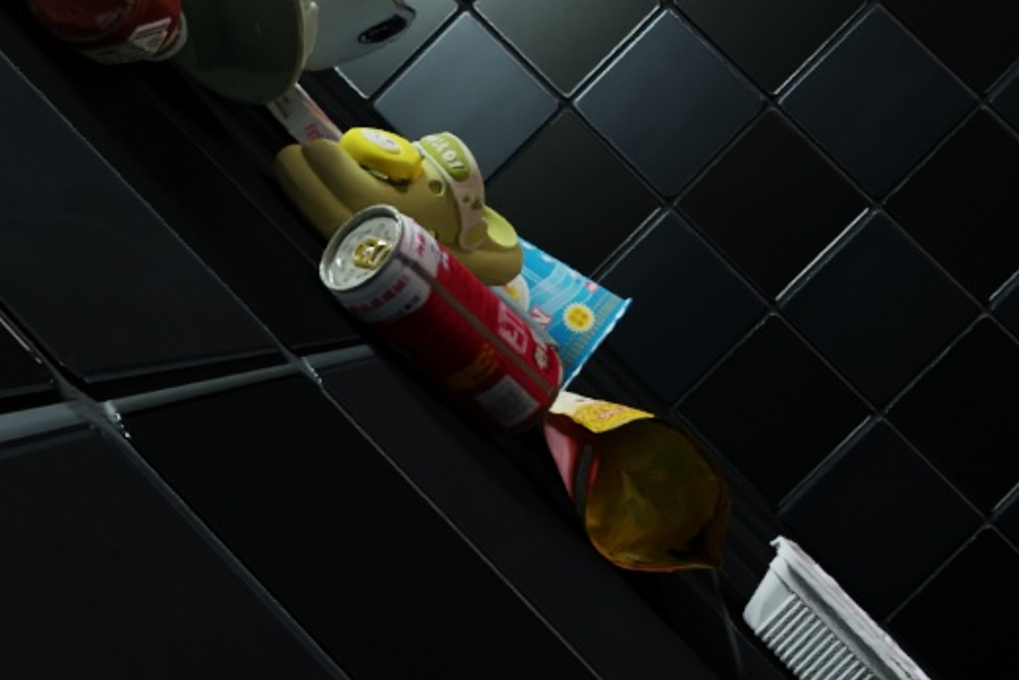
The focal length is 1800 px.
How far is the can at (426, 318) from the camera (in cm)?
87.7
